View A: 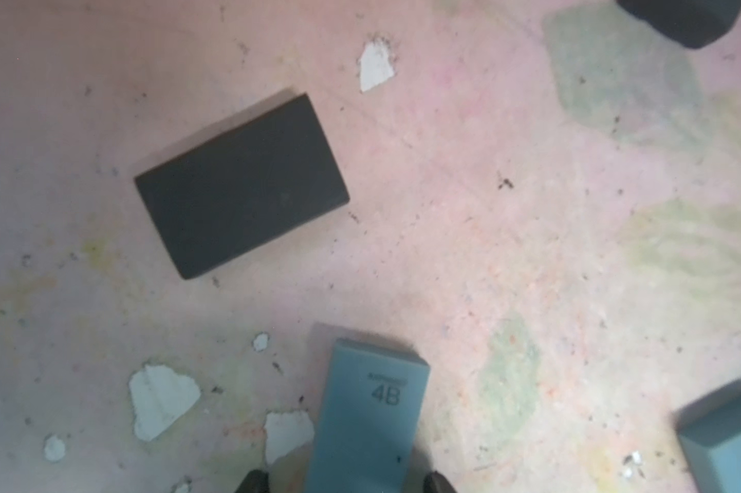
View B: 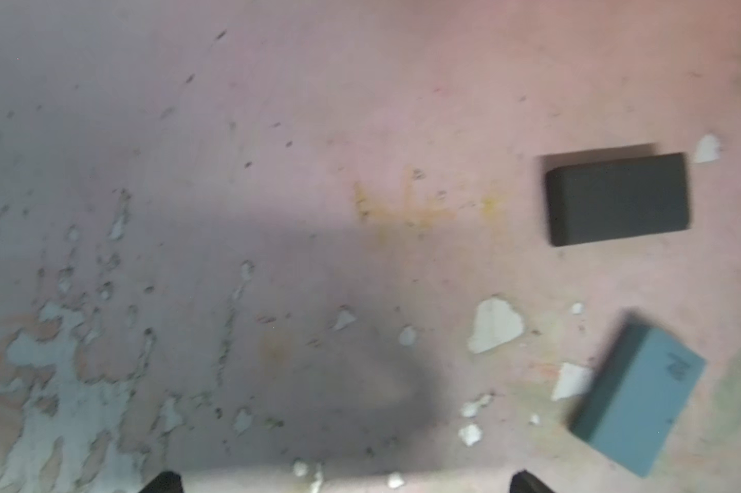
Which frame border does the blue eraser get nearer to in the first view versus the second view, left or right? left
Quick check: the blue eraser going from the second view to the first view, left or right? left
